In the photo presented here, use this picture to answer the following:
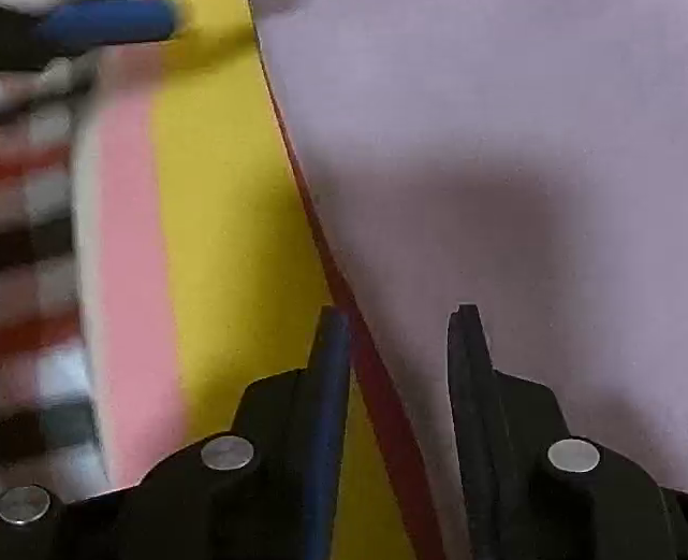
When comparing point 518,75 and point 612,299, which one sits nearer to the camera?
point 612,299

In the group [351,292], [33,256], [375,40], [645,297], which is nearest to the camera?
[645,297]

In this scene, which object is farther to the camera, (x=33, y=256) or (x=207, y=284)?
(x=33, y=256)

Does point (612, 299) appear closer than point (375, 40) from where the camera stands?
Yes

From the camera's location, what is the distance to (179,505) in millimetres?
71

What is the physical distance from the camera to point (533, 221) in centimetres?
16.5

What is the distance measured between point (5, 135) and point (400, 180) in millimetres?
500

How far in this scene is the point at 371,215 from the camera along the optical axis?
0.182m

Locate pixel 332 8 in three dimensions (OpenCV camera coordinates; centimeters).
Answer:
(-0.5, -10.3, 24.0)

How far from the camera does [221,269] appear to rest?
0.618ft

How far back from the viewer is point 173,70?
0.252 meters

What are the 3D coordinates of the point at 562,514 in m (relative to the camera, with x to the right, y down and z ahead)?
(0.025, 0.029, 0.074)

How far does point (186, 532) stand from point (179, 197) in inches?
6.12

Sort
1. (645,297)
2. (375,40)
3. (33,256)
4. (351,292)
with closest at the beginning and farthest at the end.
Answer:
(645,297) → (351,292) → (375,40) → (33,256)

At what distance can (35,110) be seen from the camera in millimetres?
563

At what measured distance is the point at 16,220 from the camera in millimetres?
489

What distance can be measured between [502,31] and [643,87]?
2.10 inches

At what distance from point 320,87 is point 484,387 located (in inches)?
5.83

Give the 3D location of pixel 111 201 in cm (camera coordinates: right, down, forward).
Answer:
(-8.0, -2.5, 21.7)

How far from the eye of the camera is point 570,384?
5.53 inches

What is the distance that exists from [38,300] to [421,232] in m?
0.368

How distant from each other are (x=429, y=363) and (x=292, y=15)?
0.515 feet

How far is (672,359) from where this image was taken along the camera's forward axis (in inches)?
5.30
